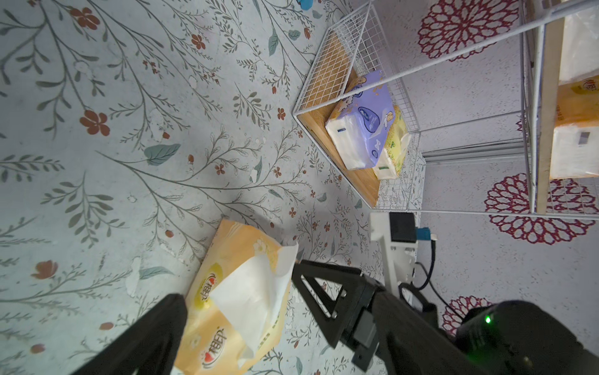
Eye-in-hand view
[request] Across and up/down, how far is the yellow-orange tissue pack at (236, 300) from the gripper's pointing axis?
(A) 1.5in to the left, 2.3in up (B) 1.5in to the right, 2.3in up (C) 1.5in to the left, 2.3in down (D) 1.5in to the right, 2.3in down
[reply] C
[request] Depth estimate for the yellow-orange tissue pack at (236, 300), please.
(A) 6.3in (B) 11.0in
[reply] A
